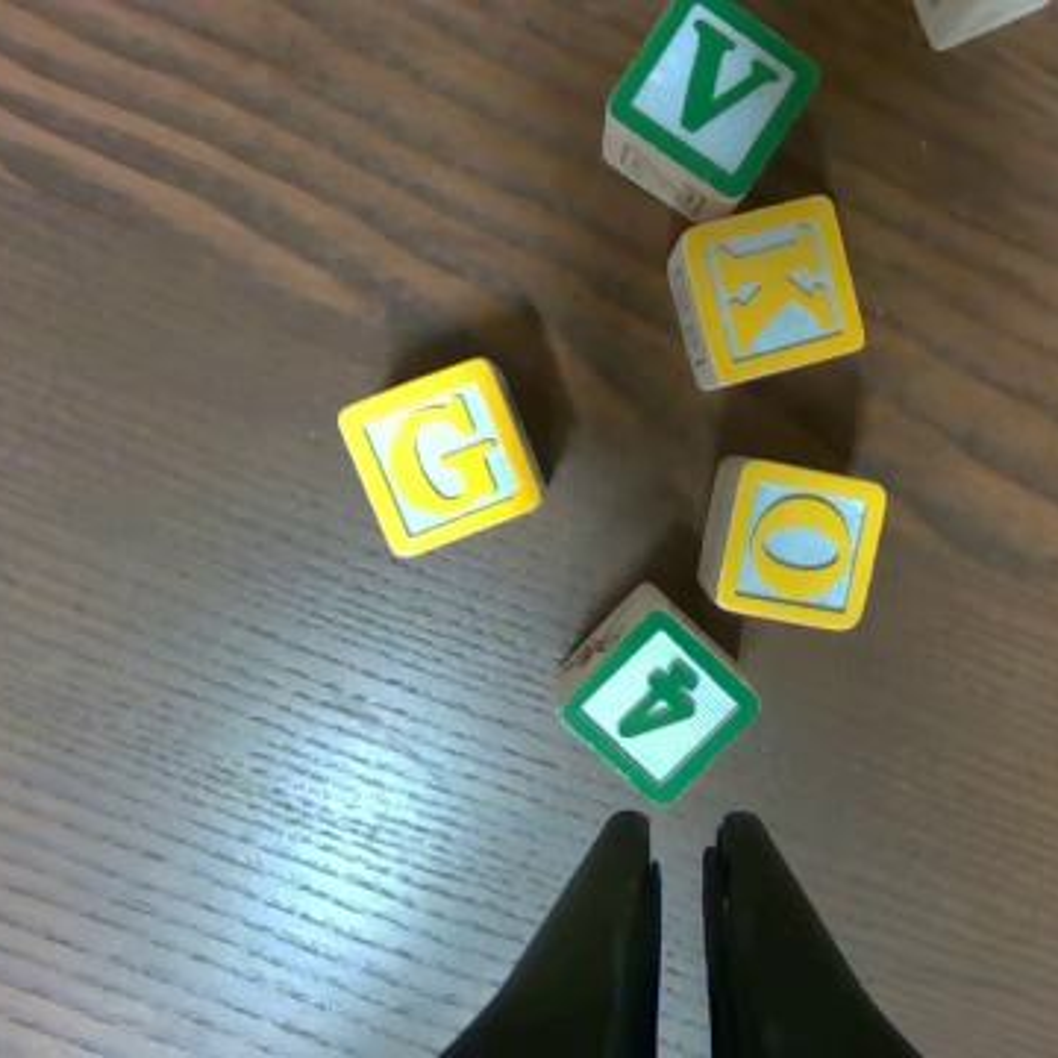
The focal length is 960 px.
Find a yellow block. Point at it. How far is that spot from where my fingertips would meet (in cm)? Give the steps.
Where the fingertips would meet: pixel (664, 868), depth ≈ 9.5 cm
Yellow block: pixel (436, 436), depth ≈ 17.7 cm
Ahead = object depth - fingertip depth = 17.7 - 9.5 = 8.2 cm
Right of the fingertips ≈ -4.3 cm
Down from the fingertips ≈ -5.1 cm
Total distance = √(ahead² + right² + down²) = √(8.2² + (-4.3)² + (-5.1)²) = 10.6 cm
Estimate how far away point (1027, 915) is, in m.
0.234
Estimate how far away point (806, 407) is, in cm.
21.4
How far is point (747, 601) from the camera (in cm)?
18.7
